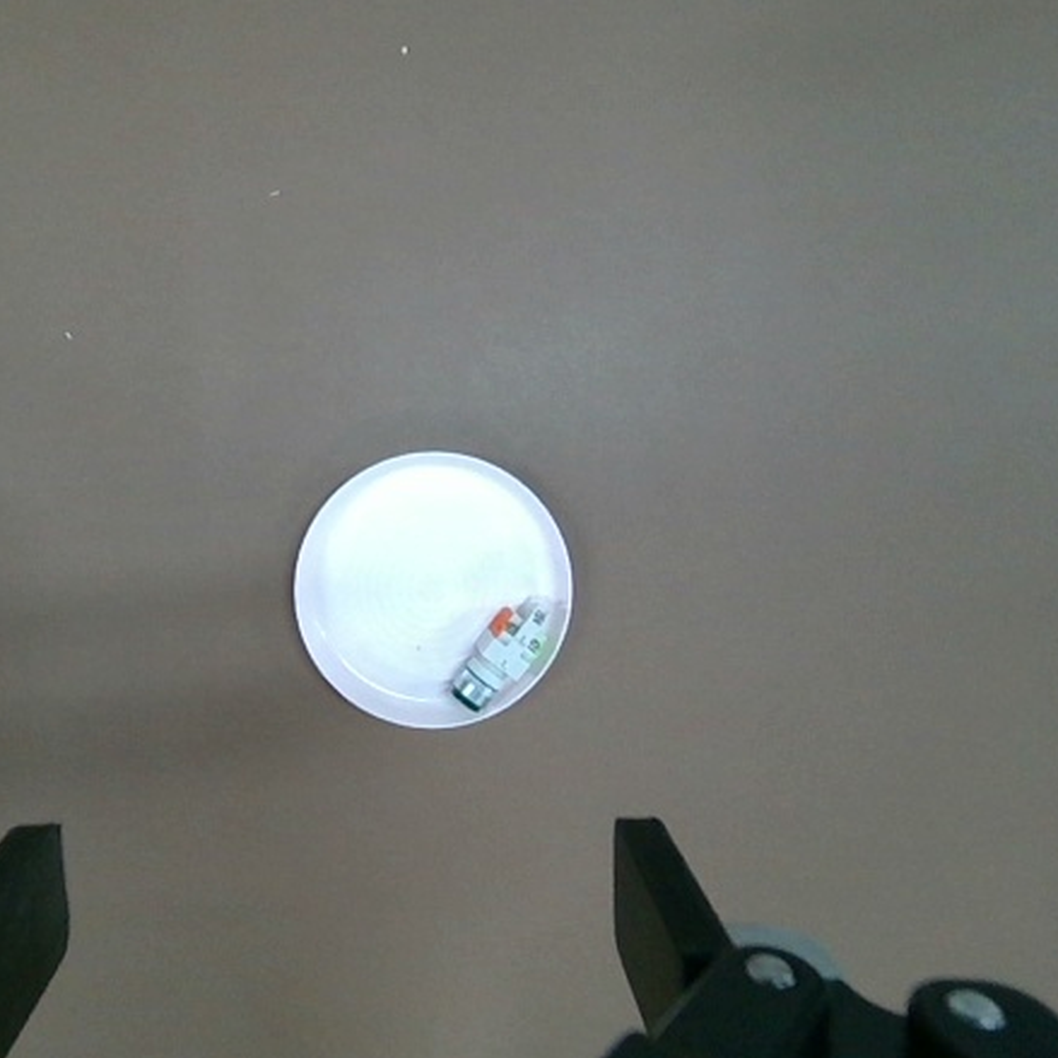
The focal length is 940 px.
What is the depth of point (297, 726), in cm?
63.9
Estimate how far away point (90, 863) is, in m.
0.64
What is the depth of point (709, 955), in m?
0.11
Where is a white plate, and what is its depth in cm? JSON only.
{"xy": [430, 543], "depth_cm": 63.1}
